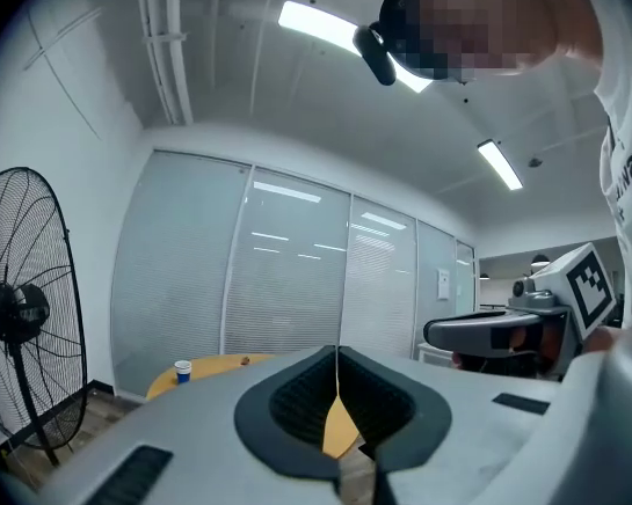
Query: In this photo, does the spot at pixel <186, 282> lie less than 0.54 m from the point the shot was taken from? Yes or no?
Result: no
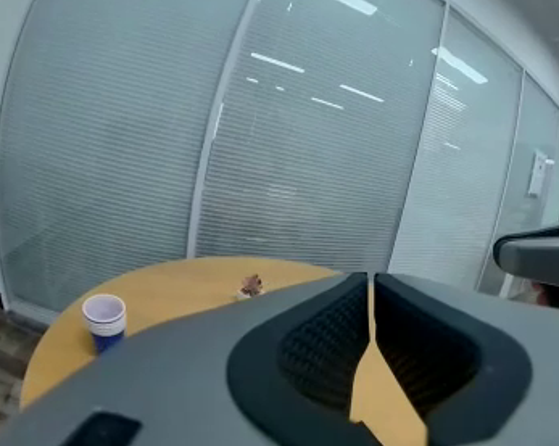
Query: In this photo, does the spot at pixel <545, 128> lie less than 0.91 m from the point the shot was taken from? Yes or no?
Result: no
